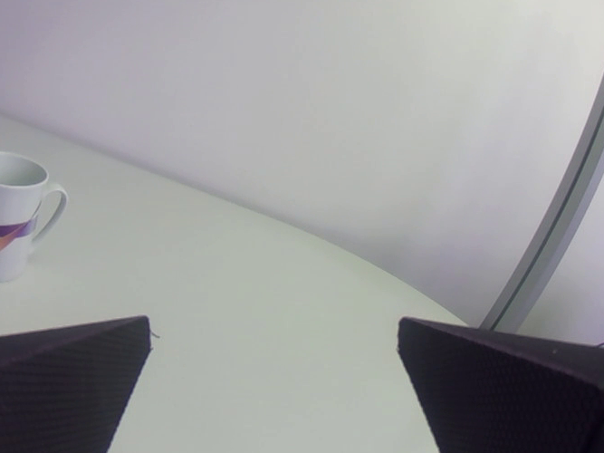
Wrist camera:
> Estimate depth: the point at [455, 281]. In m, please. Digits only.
0.915
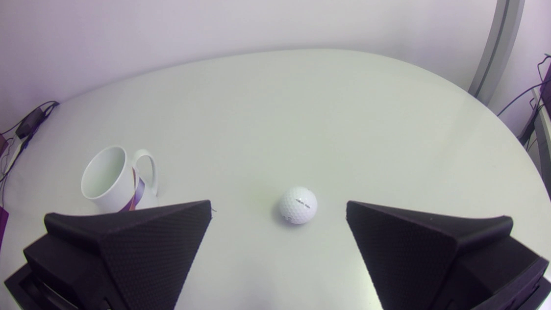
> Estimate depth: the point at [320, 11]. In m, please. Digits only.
0.479
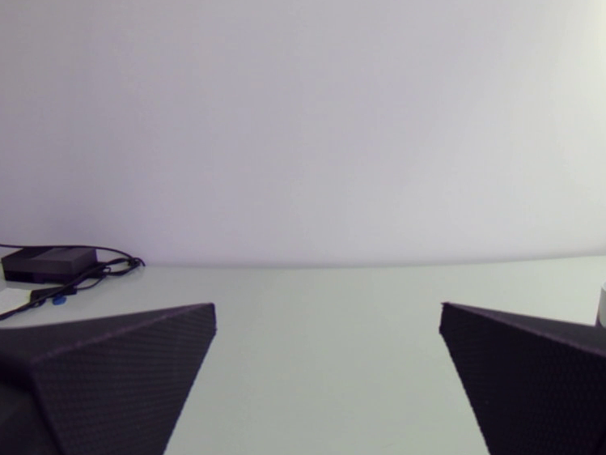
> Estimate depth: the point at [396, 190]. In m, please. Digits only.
0.768
